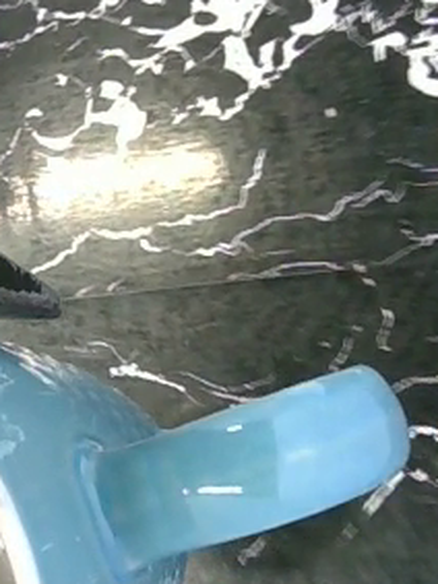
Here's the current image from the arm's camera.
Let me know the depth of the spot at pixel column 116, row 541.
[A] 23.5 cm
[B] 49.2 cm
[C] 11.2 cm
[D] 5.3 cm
C
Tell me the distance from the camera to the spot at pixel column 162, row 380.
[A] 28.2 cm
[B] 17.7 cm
A
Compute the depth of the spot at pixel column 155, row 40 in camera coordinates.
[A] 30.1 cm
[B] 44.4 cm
A
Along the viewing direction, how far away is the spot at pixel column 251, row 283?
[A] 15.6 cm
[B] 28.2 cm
B
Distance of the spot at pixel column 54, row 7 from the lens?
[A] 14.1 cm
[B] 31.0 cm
B
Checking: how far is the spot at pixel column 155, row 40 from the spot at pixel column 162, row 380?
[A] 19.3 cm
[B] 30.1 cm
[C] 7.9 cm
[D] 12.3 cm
D
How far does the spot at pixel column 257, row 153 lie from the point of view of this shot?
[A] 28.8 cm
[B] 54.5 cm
A
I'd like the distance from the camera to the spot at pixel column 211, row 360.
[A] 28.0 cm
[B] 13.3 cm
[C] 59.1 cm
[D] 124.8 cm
A
